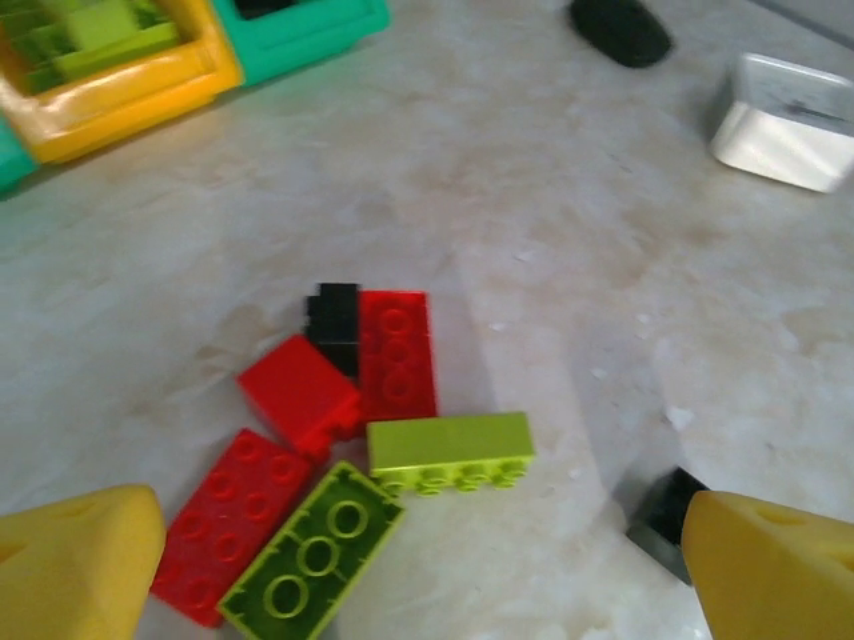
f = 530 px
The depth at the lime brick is 0.20m.
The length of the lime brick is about 0.06m.
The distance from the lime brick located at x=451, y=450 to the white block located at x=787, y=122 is 0.31m.
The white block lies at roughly 0.33m from the camera.
